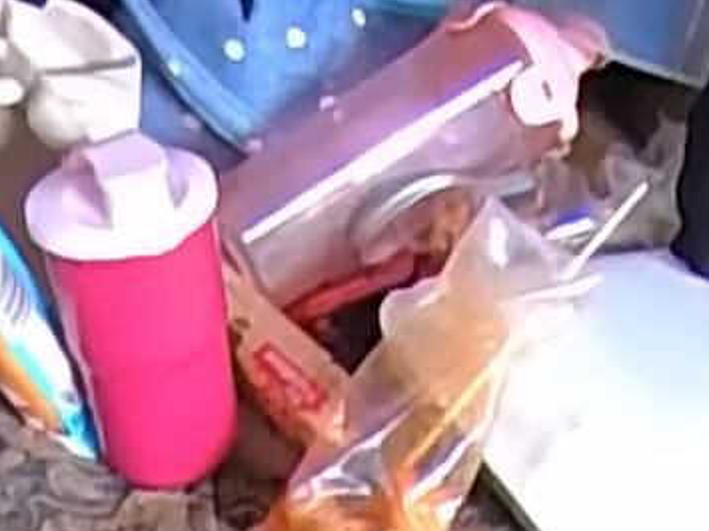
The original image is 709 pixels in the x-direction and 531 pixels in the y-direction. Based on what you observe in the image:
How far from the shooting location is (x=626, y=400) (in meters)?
0.623

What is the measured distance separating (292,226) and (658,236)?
0.174 m

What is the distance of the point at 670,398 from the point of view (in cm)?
62.8

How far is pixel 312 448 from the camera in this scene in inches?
24.99

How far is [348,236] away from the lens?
2.440ft

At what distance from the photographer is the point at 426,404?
2.055 feet

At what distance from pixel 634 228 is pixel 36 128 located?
0.288 meters

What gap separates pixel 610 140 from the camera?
805 millimetres

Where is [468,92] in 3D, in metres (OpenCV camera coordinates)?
(0.056, -0.086, 0.770)

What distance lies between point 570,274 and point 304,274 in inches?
6.39

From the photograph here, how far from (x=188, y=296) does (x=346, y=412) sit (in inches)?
3.19

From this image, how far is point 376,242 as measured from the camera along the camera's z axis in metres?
0.746

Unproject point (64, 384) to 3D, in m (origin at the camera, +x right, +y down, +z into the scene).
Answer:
(-0.125, 0.051, 0.662)

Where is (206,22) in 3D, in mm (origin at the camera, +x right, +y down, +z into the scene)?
(-79, -130, 824)

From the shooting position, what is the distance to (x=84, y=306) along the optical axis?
625mm

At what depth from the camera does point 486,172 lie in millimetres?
757

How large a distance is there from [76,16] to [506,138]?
0.235 m
